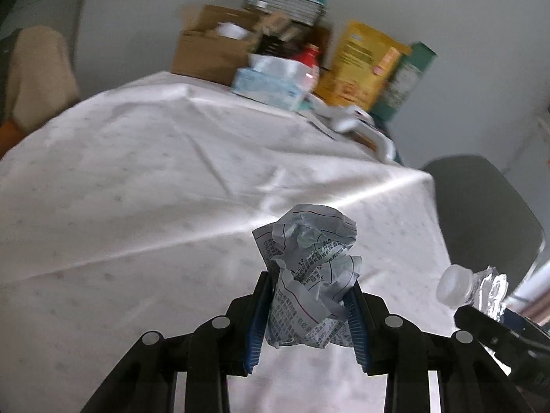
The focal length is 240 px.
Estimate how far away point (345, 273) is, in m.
0.106
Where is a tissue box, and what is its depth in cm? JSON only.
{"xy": [266, 87], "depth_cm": 42.2}
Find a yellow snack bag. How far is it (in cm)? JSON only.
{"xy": [361, 72], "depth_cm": 61.2}
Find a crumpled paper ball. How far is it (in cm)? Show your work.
Location: (311, 275)
Opposite edges: (274, 282), (360, 271)
Apparent span = √((360 − 274)² + (282 − 271)²) = 87 px
True span ≈ 4.0 cm
Distance = focal length × true span / apparent span = 240 × 4.0 / 87 = 11.0 cm
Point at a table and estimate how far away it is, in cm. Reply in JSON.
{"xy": [130, 209], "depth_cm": 17.9}
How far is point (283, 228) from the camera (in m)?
0.112
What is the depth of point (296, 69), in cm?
43.3
